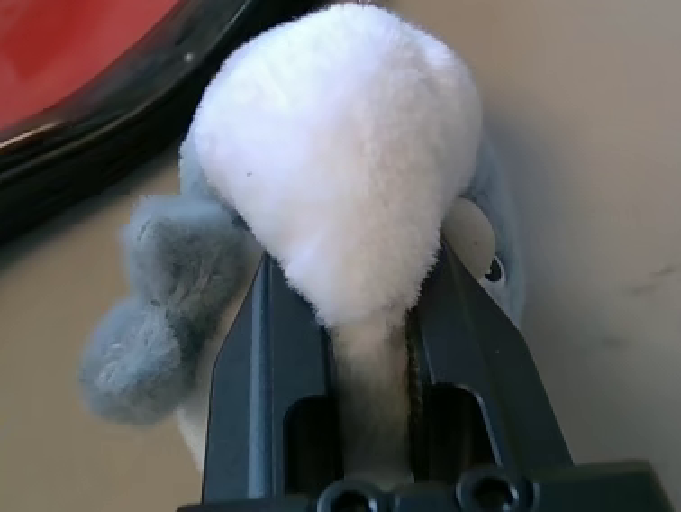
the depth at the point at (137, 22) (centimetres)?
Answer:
18.8 centimetres
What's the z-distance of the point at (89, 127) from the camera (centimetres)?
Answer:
18.6 centimetres
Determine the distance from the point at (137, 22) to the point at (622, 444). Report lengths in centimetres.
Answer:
16.3 centimetres
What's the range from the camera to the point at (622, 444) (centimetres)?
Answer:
16.8 centimetres
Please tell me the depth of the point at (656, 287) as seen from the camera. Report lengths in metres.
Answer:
0.170 metres
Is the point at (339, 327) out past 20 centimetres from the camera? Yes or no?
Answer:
no
